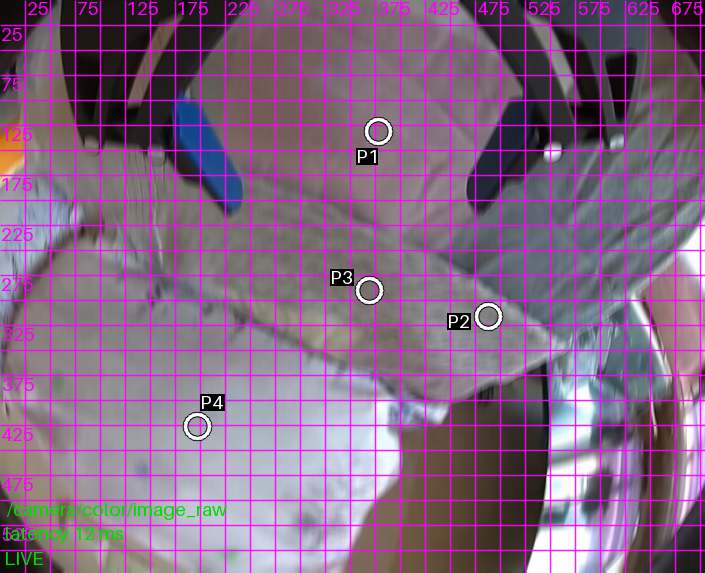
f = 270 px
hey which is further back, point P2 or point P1 Point P2
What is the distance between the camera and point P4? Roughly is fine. 18 cm
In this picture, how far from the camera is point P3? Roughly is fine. 20 cm
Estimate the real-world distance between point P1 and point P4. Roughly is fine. 25 cm
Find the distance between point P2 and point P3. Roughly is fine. 9 cm
